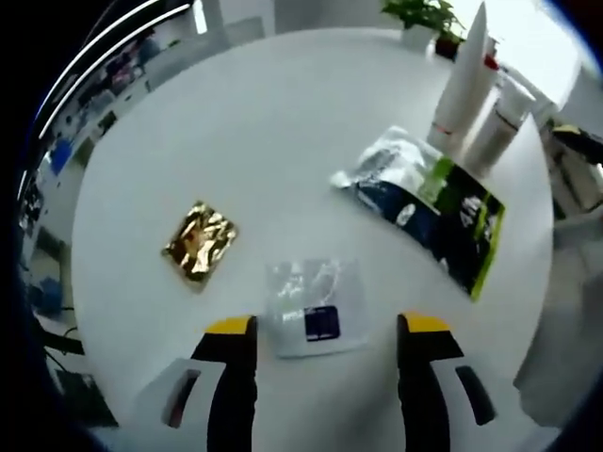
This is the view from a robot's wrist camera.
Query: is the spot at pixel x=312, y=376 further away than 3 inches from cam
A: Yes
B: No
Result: A: Yes
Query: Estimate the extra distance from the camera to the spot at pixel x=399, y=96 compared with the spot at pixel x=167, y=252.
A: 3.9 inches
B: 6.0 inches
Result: A: 3.9 inches
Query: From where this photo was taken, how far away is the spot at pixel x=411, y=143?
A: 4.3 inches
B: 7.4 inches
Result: B: 7.4 inches
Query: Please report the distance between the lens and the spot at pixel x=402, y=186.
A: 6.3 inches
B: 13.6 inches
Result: A: 6.3 inches
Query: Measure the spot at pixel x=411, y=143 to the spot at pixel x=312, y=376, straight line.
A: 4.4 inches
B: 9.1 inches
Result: B: 9.1 inches
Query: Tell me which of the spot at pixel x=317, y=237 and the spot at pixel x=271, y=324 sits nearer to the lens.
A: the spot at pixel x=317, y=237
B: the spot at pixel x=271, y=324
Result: B: the spot at pixel x=271, y=324
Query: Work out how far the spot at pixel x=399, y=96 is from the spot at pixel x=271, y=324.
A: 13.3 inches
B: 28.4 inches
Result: A: 13.3 inches
